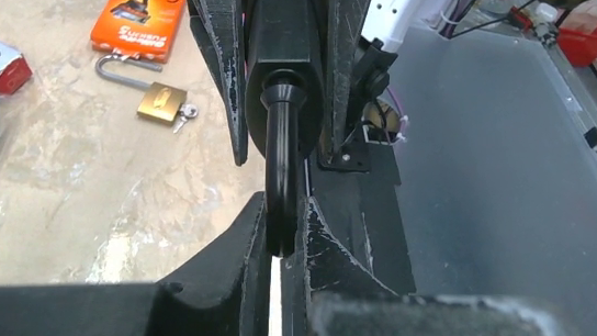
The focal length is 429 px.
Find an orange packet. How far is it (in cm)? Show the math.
Location: (139, 8)
Opposite edges: (104, 7), (177, 23)
Span in the image = sqrt((177 - 104)^2 + (23 - 7)^2) = 75 px
Actual span ≈ 10.3 cm
Distance = focal length * actual span / span in the image = 429 * 10.3 / 75 = 58.9 cm
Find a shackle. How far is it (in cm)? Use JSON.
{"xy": [129, 80], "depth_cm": 55.7}
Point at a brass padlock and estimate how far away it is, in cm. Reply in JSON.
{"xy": [159, 97], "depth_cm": 54.1}
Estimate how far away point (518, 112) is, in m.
0.745
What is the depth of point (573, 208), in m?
0.629
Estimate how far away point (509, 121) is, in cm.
72.1
